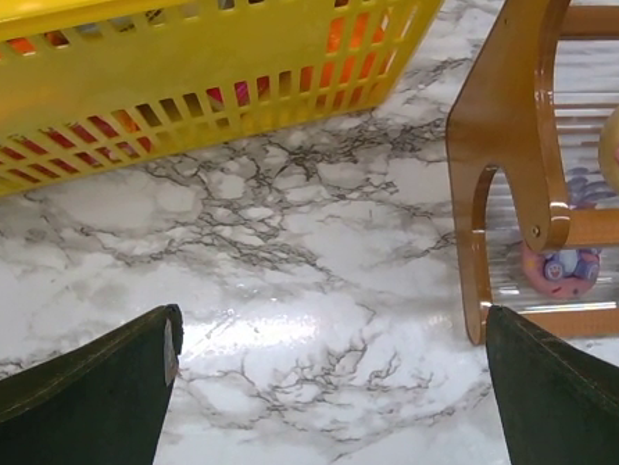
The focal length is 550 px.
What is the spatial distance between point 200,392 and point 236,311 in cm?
6.5

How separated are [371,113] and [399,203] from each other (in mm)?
84

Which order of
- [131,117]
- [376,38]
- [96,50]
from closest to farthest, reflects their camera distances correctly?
[96,50]
[376,38]
[131,117]

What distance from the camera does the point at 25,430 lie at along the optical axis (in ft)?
0.27

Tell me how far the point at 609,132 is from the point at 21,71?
0.30 meters

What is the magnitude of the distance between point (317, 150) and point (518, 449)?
365mm

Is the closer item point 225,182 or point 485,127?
point 485,127

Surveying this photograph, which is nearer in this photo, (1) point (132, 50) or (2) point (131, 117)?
(1) point (132, 50)

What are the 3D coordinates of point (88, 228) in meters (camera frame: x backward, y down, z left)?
(-0.446, -0.003, 0.175)

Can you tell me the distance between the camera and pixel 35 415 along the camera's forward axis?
8.6 centimetres

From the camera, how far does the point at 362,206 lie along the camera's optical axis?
0.45m

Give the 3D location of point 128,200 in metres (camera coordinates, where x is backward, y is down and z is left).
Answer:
(-0.451, -0.025, 0.145)

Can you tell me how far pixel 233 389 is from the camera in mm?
411

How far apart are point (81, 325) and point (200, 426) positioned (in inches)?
4.72

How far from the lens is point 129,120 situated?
382 millimetres

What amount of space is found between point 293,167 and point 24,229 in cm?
21.8

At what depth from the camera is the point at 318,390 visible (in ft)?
1.34

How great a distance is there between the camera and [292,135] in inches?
18.29

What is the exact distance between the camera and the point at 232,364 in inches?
16.38

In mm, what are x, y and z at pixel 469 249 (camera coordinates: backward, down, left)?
(-401, 12, -121)

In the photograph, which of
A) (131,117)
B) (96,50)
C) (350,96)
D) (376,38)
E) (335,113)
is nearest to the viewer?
(96,50)

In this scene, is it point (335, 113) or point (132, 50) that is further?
point (335, 113)

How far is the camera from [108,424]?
10.9 centimetres
